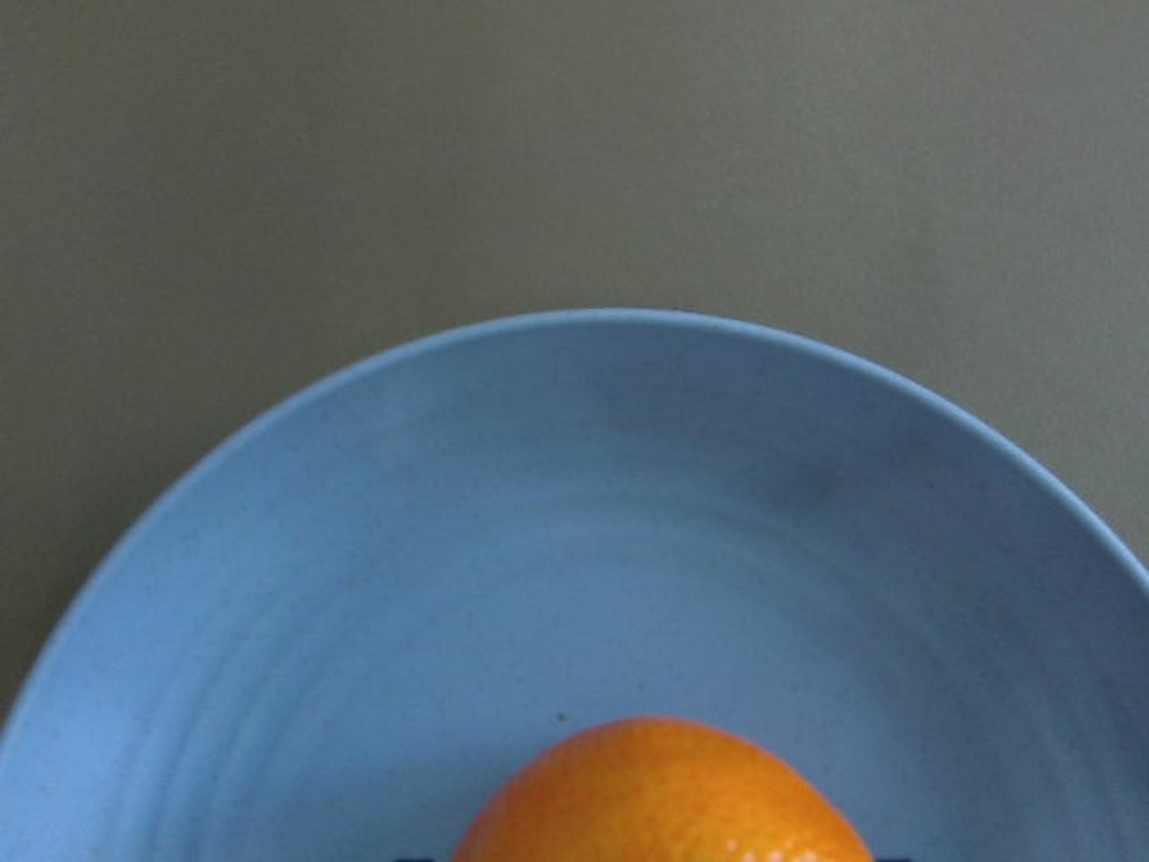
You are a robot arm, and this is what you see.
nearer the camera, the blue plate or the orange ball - The orange ball.
